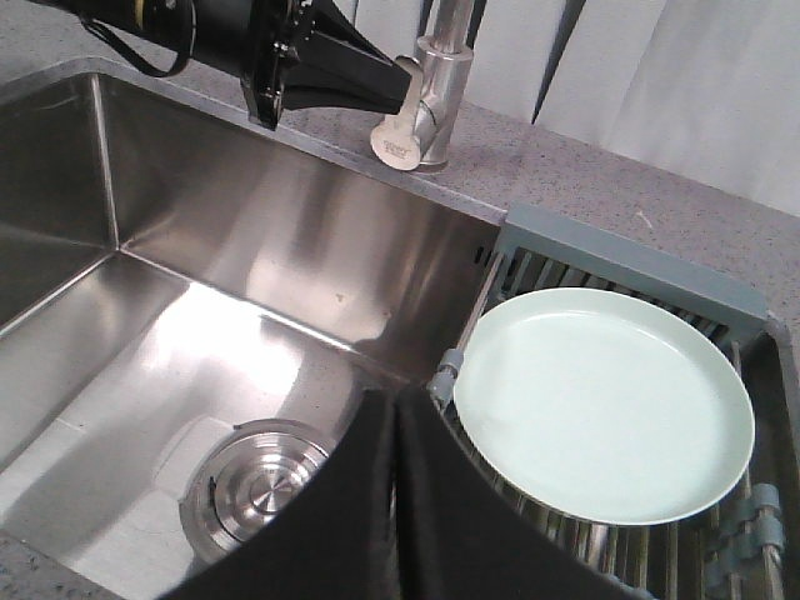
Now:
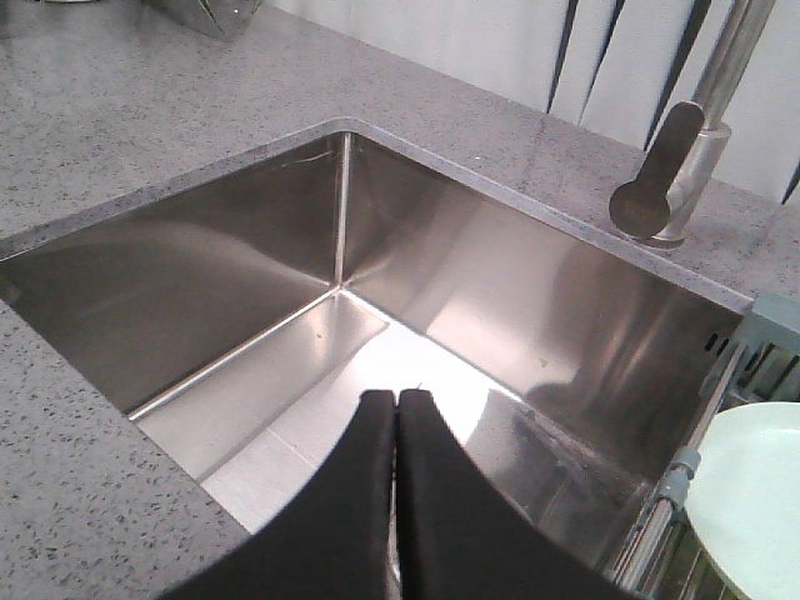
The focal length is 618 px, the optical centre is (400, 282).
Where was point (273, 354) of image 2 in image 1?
[43, 331]
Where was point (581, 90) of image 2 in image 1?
hidden
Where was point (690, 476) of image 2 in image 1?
[455, 375]
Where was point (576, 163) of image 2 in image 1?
hidden
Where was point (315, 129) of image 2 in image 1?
[51, 71]
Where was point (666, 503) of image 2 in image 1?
[436, 403]
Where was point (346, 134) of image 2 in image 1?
[93, 75]
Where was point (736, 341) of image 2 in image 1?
[497, 251]
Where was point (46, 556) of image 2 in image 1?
out of view
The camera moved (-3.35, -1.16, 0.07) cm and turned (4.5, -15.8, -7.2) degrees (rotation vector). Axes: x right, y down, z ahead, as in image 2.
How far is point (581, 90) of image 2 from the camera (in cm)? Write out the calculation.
Match in image 1: hidden, so can't triangulate
Estimated depth ≈ 62.6 cm
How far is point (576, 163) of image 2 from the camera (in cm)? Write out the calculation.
Match in image 1: hidden, so can't triangulate
Estimated depth ≈ 57.3 cm
